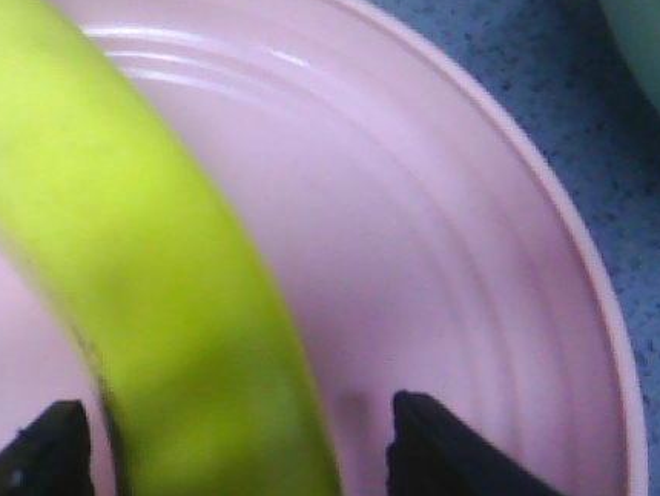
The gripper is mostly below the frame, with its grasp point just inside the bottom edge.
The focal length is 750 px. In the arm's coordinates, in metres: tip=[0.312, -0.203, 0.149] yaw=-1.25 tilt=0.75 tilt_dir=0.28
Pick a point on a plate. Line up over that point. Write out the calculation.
Plate: at (432, 257)
Spot straight below the gripper: (234, 487)
Gap right in the image: about 0.042 m
Gap up in the image: about 0.050 m
Image right, in the arm's axes = (cos(yaw), sin(yaw)) = (cos(-1.25), sin(-1.25)) = (0.315, -0.949)
Image up, in the arm's axes = (-sin(yaw), cos(yaw)) = (0.949, 0.315)
Move = gap right * image right + gap up * image up = 0.042 * (0.315, -0.949) + 0.050 * (0.949, 0.315) = (0.061, -0.024) m
Goal = tip + move = (0.312, -0.203) + (0.061, -0.024) = (0.373, -0.227) m
Length of the move = sqrt(0.061^2 + (-0.024)^2) = 0.066 m
Lined up to begin with (within 0.02 m)? 0.066 >= 0.02, so no
